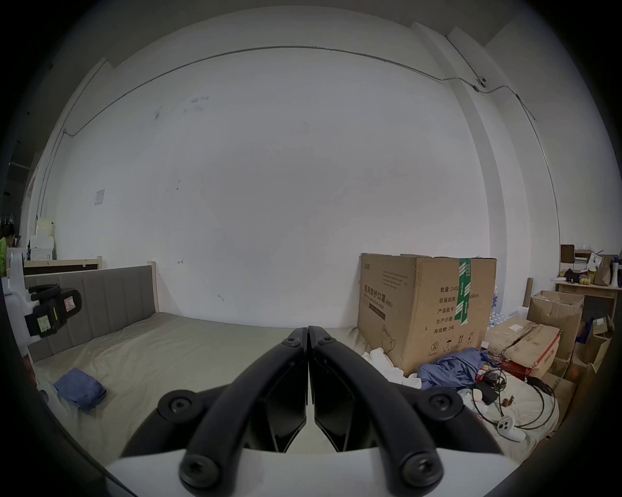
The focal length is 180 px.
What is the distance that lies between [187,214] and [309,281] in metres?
0.99

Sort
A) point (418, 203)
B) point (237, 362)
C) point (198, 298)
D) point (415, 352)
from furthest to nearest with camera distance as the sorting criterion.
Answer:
point (418, 203) → point (198, 298) → point (237, 362) → point (415, 352)

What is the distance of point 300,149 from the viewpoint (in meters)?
1.16

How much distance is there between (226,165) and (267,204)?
17.06 inches

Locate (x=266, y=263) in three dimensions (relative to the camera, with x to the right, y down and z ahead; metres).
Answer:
(-0.283, 0.092, 1.139)

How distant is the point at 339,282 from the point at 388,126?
1.29 m

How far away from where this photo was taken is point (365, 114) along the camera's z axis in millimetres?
1177

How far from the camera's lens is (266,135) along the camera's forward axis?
114.5 centimetres

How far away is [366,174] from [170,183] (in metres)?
1.48

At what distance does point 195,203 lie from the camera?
3.659 ft

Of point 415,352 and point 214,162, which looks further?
point 214,162

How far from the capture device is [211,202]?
112.2 cm

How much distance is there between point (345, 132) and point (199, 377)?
5.423 feet

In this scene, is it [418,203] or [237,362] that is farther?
[418,203]

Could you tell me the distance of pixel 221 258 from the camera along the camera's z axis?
1.12 metres

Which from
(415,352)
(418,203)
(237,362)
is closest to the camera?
(415,352)

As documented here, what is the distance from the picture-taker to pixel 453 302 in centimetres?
56.0

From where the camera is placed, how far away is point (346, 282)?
45.93 inches

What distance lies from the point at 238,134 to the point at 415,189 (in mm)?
1381

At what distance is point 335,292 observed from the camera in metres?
1.16

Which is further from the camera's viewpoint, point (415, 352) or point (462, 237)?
point (462, 237)

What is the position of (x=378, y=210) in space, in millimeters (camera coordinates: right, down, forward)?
(454, -259, 1177)

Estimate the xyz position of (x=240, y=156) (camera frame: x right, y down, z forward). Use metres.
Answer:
(-0.496, -0.657, 1.135)
